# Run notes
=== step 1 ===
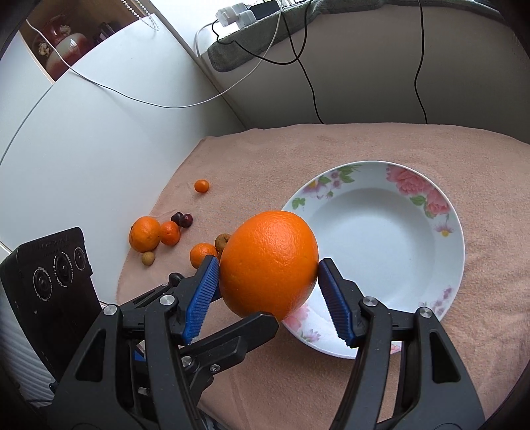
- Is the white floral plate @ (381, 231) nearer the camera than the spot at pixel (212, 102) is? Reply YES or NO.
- YES
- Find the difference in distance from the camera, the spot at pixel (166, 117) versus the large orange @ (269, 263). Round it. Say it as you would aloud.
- Thirty centimetres
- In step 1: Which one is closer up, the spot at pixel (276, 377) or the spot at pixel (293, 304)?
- The spot at pixel (293, 304)
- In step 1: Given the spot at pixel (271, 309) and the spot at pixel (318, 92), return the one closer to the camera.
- The spot at pixel (271, 309)
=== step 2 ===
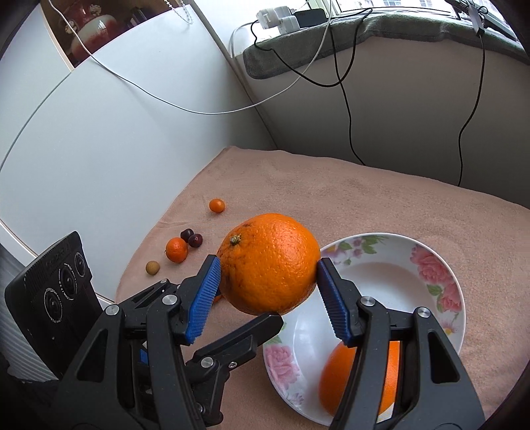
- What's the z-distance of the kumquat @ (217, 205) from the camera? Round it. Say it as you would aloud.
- Thirty-four centimetres
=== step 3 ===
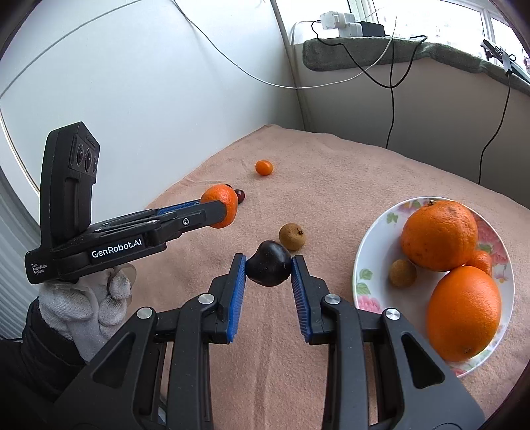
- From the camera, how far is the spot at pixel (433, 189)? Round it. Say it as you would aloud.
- Twenty-one centimetres
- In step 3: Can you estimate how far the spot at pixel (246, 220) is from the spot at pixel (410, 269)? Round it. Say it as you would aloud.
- Twenty centimetres
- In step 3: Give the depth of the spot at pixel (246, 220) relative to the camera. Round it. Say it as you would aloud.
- Twenty-seven centimetres
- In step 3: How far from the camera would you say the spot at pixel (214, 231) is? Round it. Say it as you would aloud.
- Twenty-seven centimetres
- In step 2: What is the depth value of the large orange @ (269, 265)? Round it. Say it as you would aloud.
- Eleven centimetres
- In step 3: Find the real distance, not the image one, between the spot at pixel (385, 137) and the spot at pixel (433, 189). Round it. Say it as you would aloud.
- Twenty-four centimetres
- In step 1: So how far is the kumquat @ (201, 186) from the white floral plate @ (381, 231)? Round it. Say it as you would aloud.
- Twenty-nine centimetres
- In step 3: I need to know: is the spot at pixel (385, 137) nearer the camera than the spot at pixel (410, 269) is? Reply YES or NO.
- NO
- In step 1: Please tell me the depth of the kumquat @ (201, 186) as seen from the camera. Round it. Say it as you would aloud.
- Thirty-five centimetres
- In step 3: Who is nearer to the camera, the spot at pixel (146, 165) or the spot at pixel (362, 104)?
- The spot at pixel (146, 165)
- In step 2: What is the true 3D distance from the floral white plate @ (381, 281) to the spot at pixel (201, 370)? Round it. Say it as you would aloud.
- Seventeen centimetres
